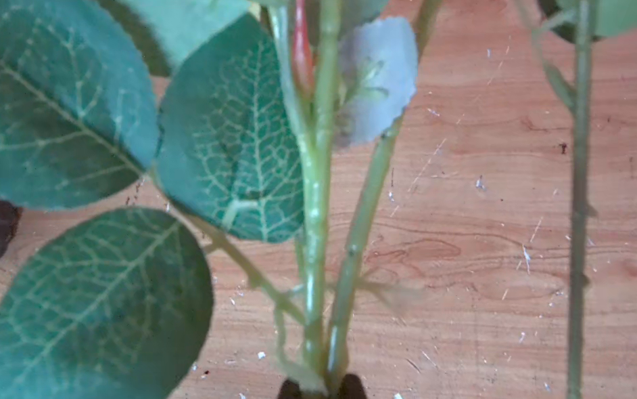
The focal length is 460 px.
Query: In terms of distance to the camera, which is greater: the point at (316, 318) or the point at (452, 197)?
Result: The point at (452, 197).
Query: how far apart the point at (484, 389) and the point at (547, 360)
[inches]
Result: Around 1.3 inches.
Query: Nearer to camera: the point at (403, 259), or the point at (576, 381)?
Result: The point at (576, 381).
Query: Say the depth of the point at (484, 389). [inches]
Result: Around 9.5 inches.
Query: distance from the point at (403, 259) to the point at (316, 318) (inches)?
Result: Around 7.3 inches.
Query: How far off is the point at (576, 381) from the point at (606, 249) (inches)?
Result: Around 2.4 inches.
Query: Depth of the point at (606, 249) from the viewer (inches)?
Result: Around 9.0 inches.
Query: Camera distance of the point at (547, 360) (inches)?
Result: Around 9.1 inches.
